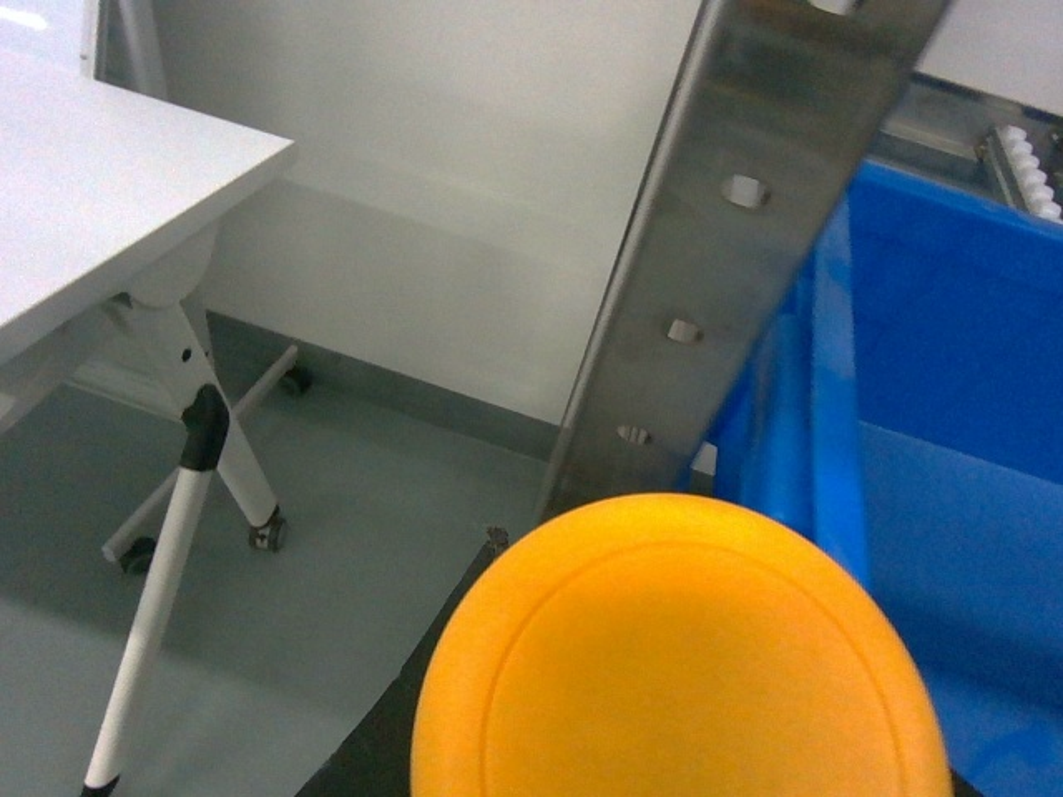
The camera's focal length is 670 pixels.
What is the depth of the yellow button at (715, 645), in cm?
7.5
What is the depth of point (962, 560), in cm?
39.2
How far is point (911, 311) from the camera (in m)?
0.365
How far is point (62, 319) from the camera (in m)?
0.482
